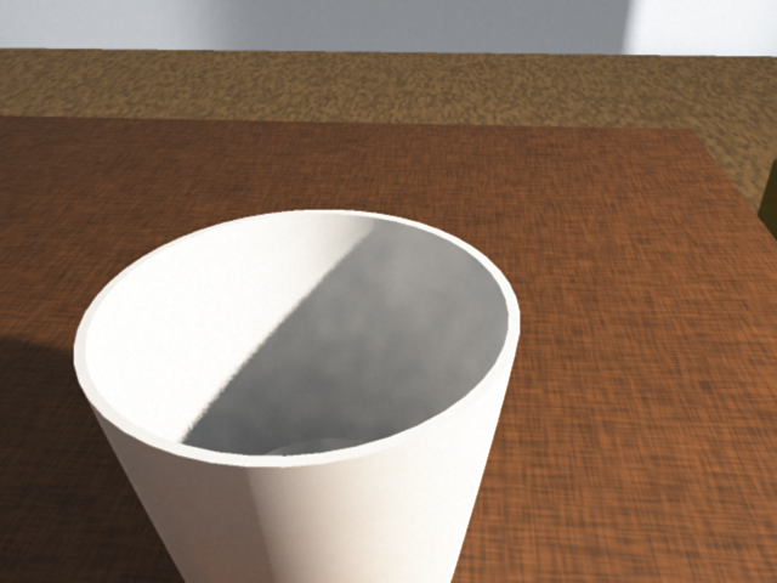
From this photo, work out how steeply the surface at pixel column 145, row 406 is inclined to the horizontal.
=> Approx. 83 deg.
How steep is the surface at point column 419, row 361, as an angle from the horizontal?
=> Approx. 82 deg.
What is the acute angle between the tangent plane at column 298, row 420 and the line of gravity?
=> Approx. 8 deg.
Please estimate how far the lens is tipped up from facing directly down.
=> Approx. 57 deg.
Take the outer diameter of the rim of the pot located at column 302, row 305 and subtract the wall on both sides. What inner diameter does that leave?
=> Approx. 7.0 inches.
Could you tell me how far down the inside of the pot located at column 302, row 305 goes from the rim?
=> Approx. 5.8 inches.
